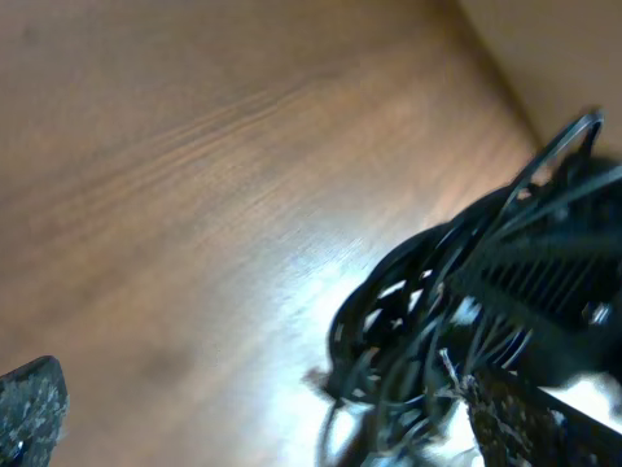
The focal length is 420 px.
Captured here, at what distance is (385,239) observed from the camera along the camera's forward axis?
52.4 cm

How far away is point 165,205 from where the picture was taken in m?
0.370

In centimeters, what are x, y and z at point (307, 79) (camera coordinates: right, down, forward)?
(-0.5, -19.0, 52.1)

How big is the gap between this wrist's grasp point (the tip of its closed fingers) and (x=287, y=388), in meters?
0.318

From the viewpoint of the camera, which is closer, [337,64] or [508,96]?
[337,64]

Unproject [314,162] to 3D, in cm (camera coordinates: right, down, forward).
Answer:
(0.3, -8.2, 48.9)

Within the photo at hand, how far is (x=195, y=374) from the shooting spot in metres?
0.346

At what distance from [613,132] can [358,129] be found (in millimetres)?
514

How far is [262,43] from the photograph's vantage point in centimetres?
49.3

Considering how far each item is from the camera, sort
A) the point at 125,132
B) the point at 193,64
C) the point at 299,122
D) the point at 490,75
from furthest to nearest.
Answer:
1. the point at 490,75
2. the point at 299,122
3. the point at 193,64
4. the point at 125,132

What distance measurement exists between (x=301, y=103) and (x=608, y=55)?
0.560m

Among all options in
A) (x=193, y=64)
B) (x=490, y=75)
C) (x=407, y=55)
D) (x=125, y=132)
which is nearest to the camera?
(x=125, y=132)

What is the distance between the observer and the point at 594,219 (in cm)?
15.2

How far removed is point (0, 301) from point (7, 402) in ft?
0.884

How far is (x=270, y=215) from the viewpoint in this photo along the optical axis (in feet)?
1.423

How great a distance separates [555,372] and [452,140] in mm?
543

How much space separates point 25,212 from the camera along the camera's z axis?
0.303m

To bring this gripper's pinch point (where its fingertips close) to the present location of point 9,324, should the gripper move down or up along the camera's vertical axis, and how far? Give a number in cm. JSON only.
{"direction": "down", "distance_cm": 3.1}

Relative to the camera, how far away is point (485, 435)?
0.094 metres

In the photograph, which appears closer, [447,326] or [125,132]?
[447,326]

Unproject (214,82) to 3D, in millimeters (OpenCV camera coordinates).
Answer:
(-103, -160, 438)

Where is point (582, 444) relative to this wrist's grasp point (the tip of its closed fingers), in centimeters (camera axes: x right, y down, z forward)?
(5.0, -0.2, -2.8)

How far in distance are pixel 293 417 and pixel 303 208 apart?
8.32 inches

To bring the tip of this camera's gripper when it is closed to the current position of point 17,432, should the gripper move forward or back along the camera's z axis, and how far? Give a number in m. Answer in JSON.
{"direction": "back", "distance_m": 0.022}

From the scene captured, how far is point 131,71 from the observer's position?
38.5 cm

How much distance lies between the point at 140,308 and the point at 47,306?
0.068m

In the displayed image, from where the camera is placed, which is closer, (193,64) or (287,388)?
(287,388)
